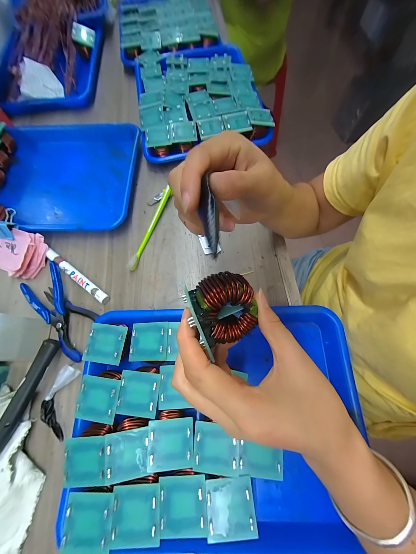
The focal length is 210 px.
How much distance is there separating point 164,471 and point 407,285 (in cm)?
29.6

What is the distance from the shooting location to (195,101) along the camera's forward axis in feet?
1.34

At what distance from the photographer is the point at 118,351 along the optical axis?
0.819 feet

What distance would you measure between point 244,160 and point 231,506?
0.31 metres

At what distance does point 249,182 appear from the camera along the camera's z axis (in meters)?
0.14

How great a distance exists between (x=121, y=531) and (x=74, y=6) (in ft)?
3.83

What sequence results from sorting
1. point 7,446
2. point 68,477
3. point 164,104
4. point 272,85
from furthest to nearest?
point 272,85, point 164,104, point 7,446, point 68,477

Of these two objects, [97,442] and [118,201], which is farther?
[118,201]

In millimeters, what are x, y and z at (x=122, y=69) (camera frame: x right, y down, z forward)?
(-229, -554, 558)

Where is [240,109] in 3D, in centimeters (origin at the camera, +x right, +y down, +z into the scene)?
(6.2, -31.6, 39.4)

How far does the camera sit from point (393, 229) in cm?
21.3

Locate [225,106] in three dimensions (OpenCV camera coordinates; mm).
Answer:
(34, -326, 399)

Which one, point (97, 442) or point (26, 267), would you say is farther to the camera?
point (26, 267)

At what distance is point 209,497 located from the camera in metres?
0.20

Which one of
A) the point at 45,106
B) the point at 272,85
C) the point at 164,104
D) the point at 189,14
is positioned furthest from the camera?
the point at 272,85

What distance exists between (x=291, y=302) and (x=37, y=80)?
69.6cm

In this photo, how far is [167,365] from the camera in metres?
0.25

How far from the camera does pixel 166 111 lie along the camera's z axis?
406mm

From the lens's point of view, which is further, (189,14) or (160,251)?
(189,14)

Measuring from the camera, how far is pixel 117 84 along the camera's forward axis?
55.8 centimetres

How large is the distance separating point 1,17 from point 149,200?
2.554 feet

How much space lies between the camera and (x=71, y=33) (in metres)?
0.56

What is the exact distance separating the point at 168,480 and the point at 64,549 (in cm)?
10.4
